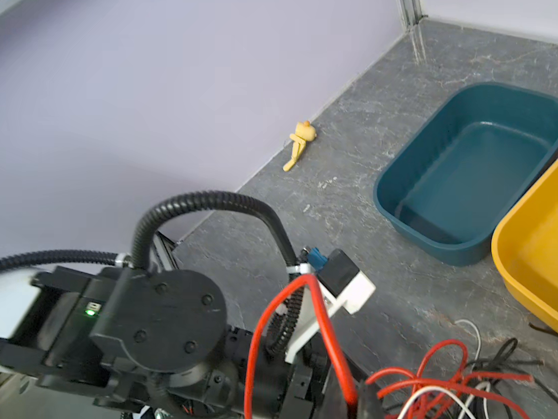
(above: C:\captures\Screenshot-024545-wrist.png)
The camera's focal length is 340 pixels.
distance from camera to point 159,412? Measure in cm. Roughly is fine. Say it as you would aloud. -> forty-nine centimetres
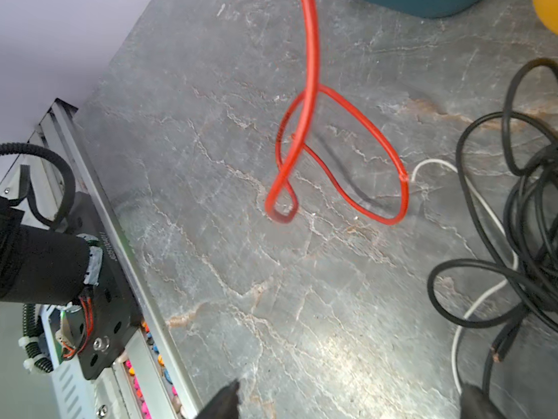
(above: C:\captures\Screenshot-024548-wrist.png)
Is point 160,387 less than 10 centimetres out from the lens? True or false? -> false
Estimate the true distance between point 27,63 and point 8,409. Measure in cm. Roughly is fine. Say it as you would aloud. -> forty-one centimetres
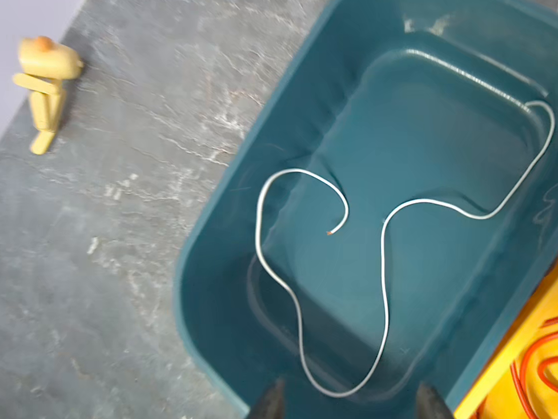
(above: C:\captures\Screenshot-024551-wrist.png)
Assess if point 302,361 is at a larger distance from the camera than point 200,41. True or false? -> false
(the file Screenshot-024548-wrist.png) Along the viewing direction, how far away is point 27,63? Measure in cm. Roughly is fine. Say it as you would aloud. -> fifty-five centimetres
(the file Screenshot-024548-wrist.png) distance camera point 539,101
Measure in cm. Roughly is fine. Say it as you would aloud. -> sixteen centimetres
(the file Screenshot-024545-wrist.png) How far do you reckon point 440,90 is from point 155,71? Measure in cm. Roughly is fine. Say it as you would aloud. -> forty-eight centimetres
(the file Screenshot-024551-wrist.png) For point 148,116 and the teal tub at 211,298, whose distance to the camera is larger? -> point 148,116
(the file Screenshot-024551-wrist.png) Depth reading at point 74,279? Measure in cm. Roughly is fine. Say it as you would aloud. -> thirty-five centimetres
